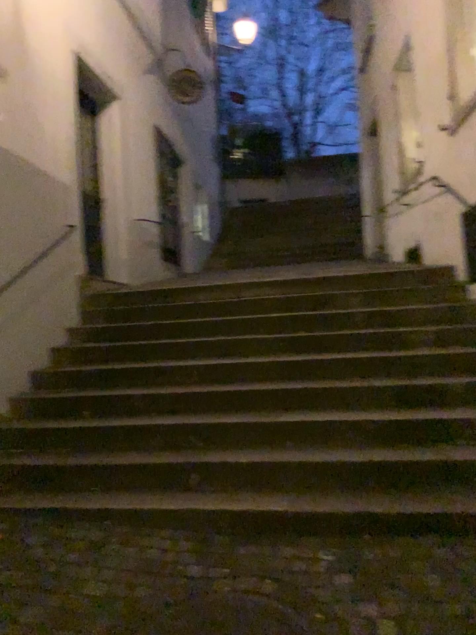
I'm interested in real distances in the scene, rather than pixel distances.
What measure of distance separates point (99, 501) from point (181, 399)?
97 centimetres

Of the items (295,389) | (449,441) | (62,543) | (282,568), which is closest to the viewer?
(282,568)

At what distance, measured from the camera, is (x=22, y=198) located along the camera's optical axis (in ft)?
13.6

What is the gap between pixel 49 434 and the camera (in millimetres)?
3643

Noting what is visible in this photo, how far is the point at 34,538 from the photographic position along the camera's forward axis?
8.48 feet

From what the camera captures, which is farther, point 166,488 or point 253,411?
point 253,411

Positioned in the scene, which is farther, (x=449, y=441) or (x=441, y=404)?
(x=441, y=404)

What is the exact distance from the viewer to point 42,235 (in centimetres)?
440

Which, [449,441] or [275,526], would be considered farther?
[449,441]

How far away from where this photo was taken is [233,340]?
4.45 m

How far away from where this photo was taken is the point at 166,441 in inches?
135

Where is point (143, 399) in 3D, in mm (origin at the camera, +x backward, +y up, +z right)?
(-3785, -643, -675)

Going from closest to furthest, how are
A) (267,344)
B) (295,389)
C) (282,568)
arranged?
1. (282,568)
2. (295,389)
3. (267,344)

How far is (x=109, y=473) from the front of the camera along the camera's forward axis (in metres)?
3.21

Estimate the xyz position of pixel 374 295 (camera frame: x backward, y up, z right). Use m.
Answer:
(-4.66, 0.14, 1.23)

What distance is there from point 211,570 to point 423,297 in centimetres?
294

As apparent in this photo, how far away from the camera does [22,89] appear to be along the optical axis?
4184mm

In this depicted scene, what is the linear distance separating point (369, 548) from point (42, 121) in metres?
4.11

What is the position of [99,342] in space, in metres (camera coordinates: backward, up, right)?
(-4.60, -0.28, -1.21)

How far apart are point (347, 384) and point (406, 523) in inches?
47.4

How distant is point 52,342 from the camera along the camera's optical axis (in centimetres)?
443

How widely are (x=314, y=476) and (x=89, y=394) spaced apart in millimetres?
1860

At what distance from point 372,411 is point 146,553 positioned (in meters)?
1.62
